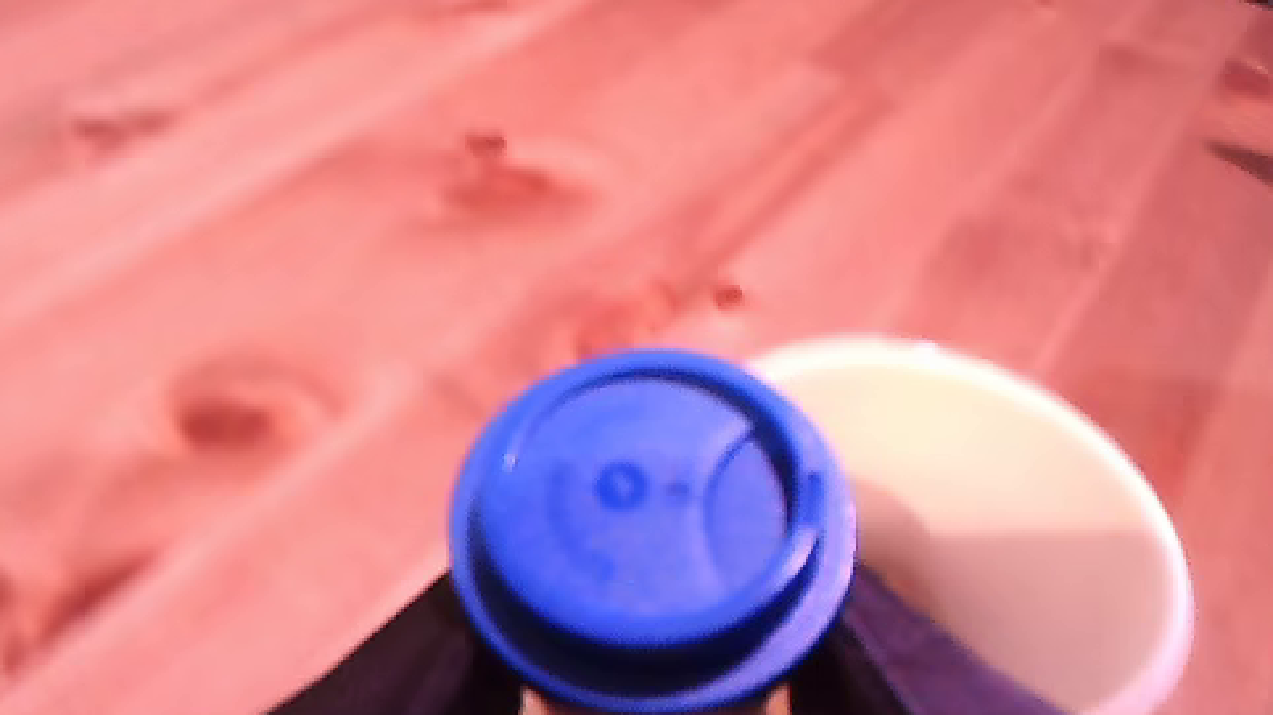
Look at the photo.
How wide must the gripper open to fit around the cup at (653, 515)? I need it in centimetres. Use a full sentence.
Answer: Width-wise, the cup at (653, 515) comes in at 3.3 centimetres.
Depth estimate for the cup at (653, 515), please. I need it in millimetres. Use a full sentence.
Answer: Measured from the camera, the cup at (653, 515) is 101 millimetres away.
